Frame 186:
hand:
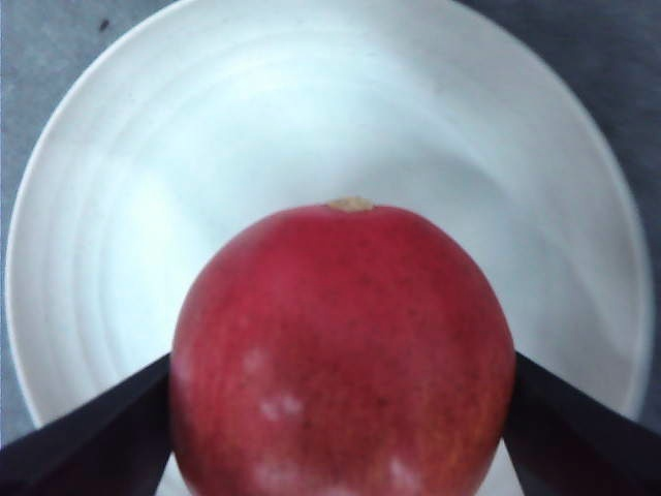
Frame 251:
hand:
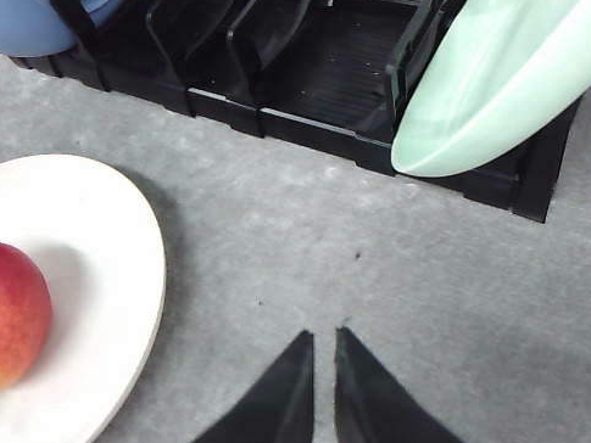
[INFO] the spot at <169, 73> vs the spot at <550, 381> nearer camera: The spot at <550, 381>.
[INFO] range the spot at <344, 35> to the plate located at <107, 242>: 8 inches.
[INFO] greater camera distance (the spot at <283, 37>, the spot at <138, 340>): The spot at <283, 37>.
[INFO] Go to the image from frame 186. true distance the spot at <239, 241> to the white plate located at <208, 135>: 3 inches.
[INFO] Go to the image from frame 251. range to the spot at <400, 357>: 10 inches.
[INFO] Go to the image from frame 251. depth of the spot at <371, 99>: 12 inches.
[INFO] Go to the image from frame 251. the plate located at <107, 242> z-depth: 13 inches.
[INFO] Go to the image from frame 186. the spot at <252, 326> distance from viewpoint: 3 inches.
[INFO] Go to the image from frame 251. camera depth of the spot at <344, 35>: 14 inches.
